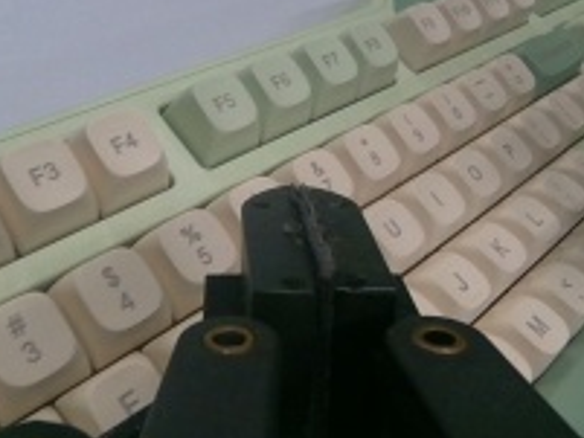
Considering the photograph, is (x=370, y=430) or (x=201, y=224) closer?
(x=370, y=430)

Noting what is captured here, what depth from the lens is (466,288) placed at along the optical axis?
15.1cm

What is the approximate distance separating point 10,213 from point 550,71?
0.585 feet

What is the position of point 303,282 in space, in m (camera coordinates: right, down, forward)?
(0.001, 0.008, 0.077)

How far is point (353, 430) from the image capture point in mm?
79

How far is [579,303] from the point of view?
6.38 inches

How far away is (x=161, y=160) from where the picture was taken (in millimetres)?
132

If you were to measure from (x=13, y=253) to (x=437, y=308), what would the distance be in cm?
9.0

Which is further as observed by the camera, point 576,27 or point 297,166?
point 576,27

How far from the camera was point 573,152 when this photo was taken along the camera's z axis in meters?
0.204

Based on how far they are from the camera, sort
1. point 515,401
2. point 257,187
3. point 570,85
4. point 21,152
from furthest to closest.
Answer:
point 570,85
point 257,187
point 21,152
point 515,401

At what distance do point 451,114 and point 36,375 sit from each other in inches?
5.18

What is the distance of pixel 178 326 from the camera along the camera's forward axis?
0.118m

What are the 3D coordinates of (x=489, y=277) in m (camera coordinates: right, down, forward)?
(0.047, 0.014, 0.156)

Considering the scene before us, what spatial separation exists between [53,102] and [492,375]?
0.152m

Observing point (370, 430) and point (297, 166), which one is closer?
point (370, 430)

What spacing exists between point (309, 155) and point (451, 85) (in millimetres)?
62

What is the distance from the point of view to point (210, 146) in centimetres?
14.4

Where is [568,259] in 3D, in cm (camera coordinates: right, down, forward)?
(7.1, 1.1, 17.2)

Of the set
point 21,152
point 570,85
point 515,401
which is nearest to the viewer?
point 515,401

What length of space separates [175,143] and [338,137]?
0.041 meters

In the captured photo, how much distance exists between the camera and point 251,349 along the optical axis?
6.8cm

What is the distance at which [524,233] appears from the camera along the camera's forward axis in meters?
0.170
